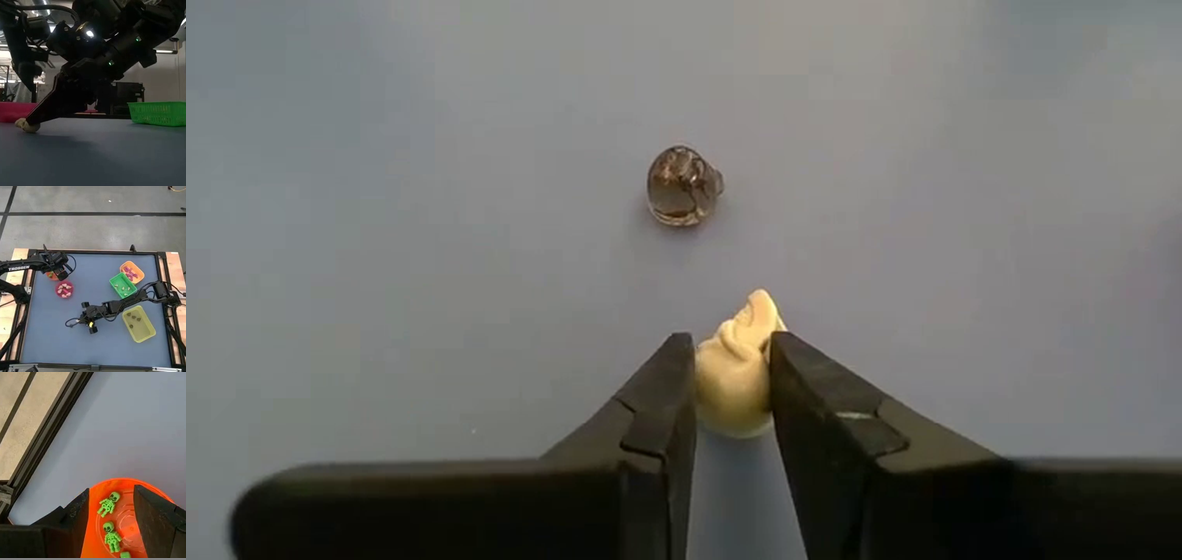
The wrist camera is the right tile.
Edge to edge, how wide is the dark trinket located at x=684, y=185 in millimeters? Answer in JSON.

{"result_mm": 21}

